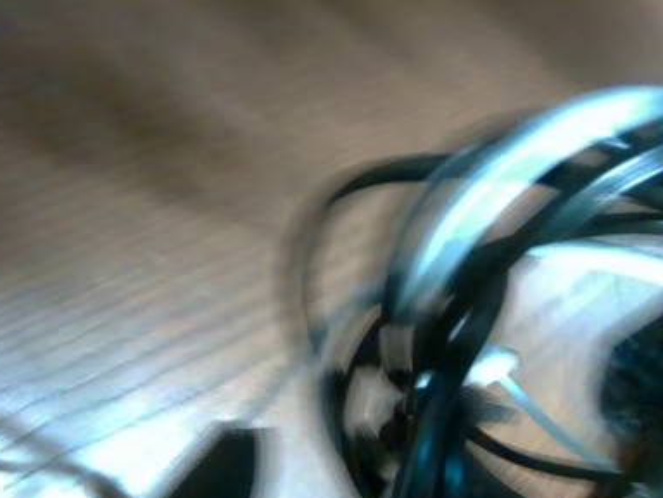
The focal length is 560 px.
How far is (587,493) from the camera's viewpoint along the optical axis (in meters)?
0.341

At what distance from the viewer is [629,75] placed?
36.9cm

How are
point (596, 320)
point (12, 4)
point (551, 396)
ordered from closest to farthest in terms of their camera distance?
1. point (12, 4)
2. point (551, 396)
3. point (596, 320)

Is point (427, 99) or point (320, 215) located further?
point (427, 99)

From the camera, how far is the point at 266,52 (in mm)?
218

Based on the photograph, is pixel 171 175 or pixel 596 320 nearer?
pixel 171 175

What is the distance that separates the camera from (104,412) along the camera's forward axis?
0.185m

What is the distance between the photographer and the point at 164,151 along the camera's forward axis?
0.196 m

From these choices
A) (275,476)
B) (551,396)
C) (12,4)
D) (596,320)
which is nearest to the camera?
(12,4)

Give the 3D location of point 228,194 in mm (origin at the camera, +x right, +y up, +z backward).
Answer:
(-38, 20, -210)

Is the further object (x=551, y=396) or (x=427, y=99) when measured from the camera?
(x=551, y=396)

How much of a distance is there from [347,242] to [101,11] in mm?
125

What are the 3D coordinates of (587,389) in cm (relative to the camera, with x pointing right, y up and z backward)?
(15.9, -8.7, -34.2)

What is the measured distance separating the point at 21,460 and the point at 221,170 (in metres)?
0.115

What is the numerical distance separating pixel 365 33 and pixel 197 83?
83 millimetres

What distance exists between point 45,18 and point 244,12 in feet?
0.229

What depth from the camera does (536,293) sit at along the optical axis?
314mm

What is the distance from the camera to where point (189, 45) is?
0.660 feet

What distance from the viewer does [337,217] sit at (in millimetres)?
238

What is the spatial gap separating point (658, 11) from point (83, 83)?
392 mm

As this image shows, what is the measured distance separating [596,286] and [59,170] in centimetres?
30.7

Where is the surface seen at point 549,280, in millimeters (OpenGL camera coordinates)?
(126, -18, -321)

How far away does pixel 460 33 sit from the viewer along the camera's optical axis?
0.915 feet
